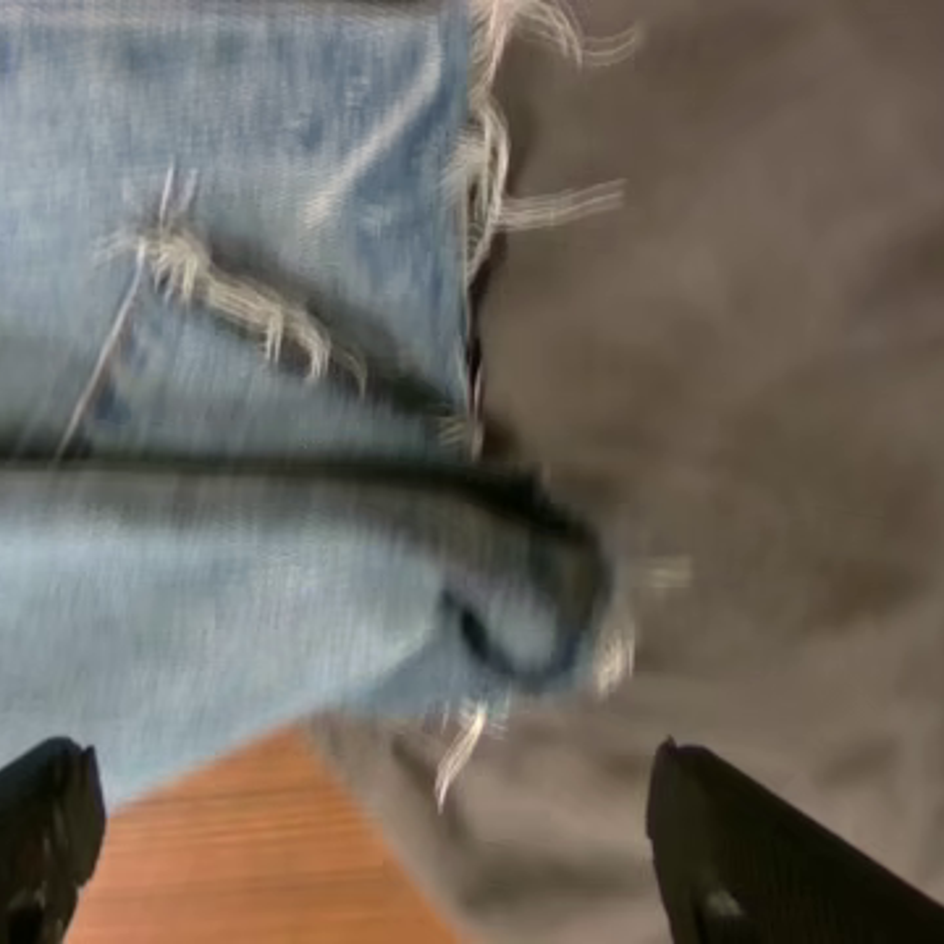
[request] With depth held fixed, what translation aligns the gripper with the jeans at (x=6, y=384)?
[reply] left by 7.4 cm, up by 1.6 cm
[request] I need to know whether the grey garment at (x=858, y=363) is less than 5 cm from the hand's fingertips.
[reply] no
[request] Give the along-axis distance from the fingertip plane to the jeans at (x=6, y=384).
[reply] 8.9 cm
